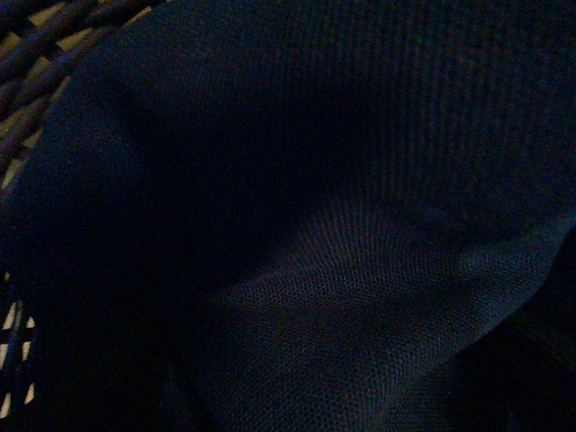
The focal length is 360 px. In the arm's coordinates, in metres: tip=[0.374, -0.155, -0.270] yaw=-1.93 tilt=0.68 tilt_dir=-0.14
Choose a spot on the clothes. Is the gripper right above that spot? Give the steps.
Clothes: pixel (341, 270)
Going straight down, the gripper lands at: (316, 300)
Gap right in the picture ≈ 0.006 m
Gap up in the picture ≈ 0.009 m
Picture right, in the arm's axes = (cos(yaw), sin(yaw)) = (cos(-1.93), sin(-1.93)) = (-0.352, -0.936)
Picture up, in the arm's axes = (-sin(yaw), cos(yaw)) = (0.936, -0.352)
Move = gap right · picture right + gap up · picture up = 0.006 · (-0.352, -0.936) + 0.009 · (0.936, -0.352) = (0.006, -0.009) m
New position = tip + move = (0.374, -0.155) + (0.006, -0.009) = (0.380, -0.164) m
Length of the move = √(0.006² + (-0.009)²) = 0.011 m
Lined up (within 0.02 m)? 0.011 < 0.02, so yes
